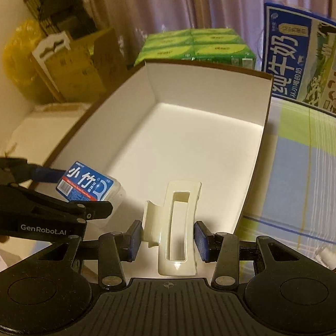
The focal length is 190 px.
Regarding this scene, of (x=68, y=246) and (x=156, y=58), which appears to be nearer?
(x=68, y=246)

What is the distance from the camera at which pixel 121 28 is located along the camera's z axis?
49.97 inches

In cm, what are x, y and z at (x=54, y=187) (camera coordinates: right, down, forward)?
(-15.3, 2.4, 22.6)

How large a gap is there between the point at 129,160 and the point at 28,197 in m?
0.232

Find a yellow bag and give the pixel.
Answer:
(21, 56)

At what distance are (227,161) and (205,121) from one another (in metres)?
0.104

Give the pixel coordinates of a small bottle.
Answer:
[334,261]

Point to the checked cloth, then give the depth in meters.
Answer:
(310, 168), 0.272 meters

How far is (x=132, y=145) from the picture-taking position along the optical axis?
1.212ft

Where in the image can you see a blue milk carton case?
(316, 62)

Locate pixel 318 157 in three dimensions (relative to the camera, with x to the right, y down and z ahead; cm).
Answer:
(27.9, -2.5, 27.9)

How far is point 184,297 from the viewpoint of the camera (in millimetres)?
48

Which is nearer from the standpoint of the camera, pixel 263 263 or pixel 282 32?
pixel 263 263

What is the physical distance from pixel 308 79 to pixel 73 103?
1.196 metres

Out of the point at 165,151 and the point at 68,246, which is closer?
the point at 68,246

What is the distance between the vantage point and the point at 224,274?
0.195 feet

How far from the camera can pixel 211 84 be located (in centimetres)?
32.1

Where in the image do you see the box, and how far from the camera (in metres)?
(209,82), 0.320 metres

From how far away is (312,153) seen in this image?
286 mm

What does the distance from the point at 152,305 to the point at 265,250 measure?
5.3 cm

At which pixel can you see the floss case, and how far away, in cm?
(88,185), 20.3 cm

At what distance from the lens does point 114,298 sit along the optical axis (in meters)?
0.046

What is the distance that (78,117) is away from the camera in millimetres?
968
